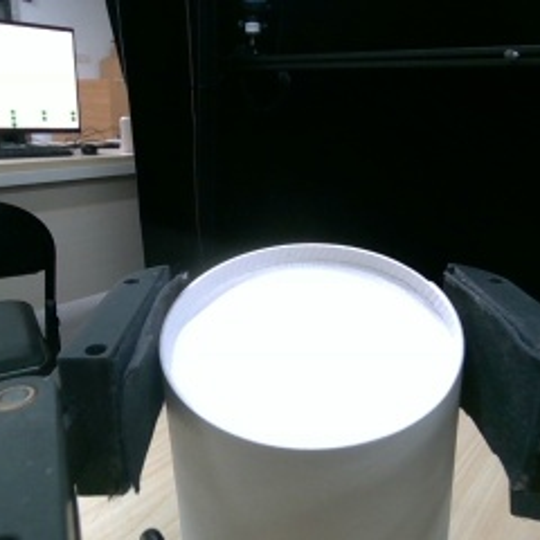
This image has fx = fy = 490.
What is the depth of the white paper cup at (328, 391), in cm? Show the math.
Actual size ≈ 4.8 cm
Endpoints: (167, 391), (457, 391)
Apparent size = 457 - 167 = 290 px
Distance = focal length · actual size / apparent size = 490 · 4.8 / 290 = 8.1 cm
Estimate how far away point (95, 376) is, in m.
0.07
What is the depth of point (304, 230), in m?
1.37
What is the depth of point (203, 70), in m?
1.38
